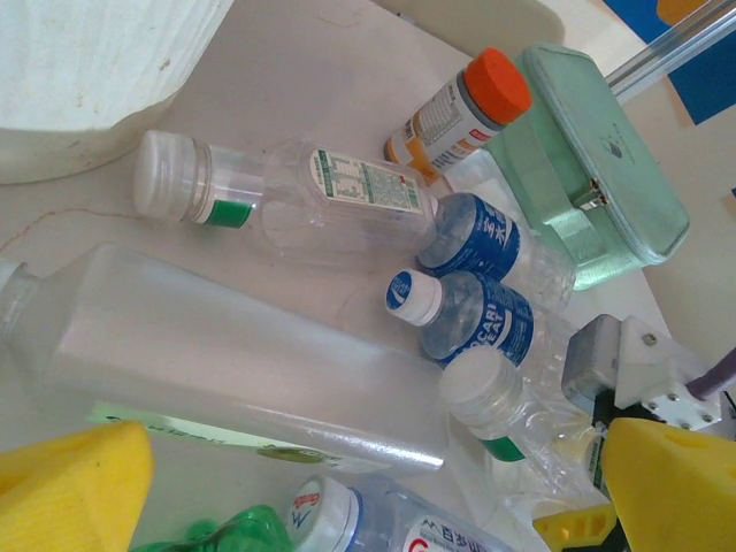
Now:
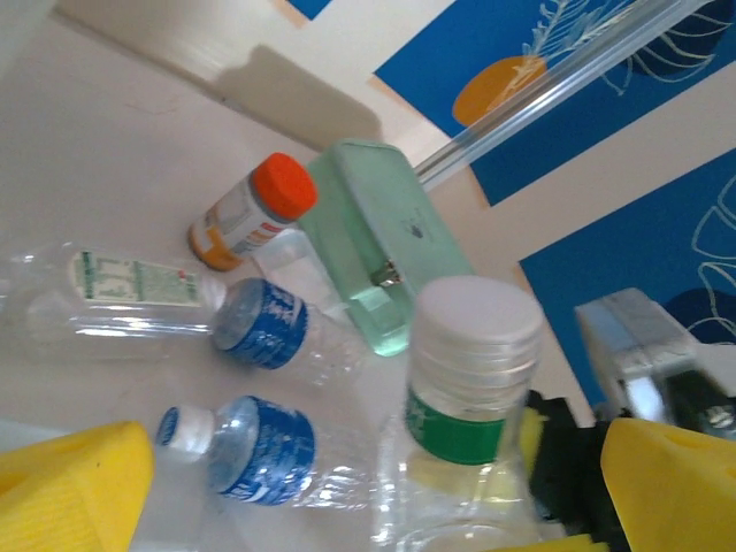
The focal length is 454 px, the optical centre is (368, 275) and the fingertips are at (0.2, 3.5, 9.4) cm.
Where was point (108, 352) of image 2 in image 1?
[335, 258]
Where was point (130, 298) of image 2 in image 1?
[363, 199]
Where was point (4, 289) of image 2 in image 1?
[260, 186]
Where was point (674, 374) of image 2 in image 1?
out of view
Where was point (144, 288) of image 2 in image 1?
[373, 190]
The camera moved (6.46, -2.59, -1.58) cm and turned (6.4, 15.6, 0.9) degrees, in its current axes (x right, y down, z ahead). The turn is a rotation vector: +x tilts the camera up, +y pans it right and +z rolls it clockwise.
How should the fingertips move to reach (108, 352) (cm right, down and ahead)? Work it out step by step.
Match in image 1: (335, 258)
Lens distortion: small
Without the rotation = (335, 258) rotated by (-6.4, -15.6, -0.9) degrees = (205, 311)
Shift in x = 205 - 108 = 97 px
Pixels from centre = 205 - 368 = -163 px
Depth = (focal length × move right - pixels from centre × move ahead) / shift = (454 × 6.46 - (-163) × (-1.58)) / 97 = (2932.84 - 257.54) / 97 = 2675.3 / 97 = 27.6 cm
Right of the camera ≈ -16.0 cm
Down from the camera ≈ 4.7 cm
Offset = (right, down, depth) - fingertips = (-16.0, 4.7, 27.6) - (0.2, 3.5, 9.4) = (-16.2, 1.2, 18.2) cm
Between the fingers? no
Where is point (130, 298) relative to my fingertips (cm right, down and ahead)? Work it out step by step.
Match in image 1: (363, 199)
Lens distortion: small
Without the rotation = (363, 199) rotated by (-6.4, -15.6, -0.9) degrees = (236, 250)
Shift in x = 236 - 130 = 106 px
Pixels from centre = 236 - 368 = -132 px
Depth = (focal length × move right - pixels from centre × move ahead) / shift = (454 × 6.46 - (-132) × (-1.58)) / 106 = (2932.84 - 208.56) / 106 = 2724.28 / 106 = 25.7 cm
Right of the camera = (x - centre x) × depth / focal length = (130 - 368) × 25.7 / 454 = -13.5 cm
Down from the camera = (y - centre y) × depth / focal length = (298 - 275) × 25.7 / 454 = 1.3 cm
Offset = (right, down, depth) - fingertips = (-13.5, 1.3, 25.7) - (0.2, 3.5, 9.4) = (-13.7, -2.2, 16.3) cm
Between the fingers? no
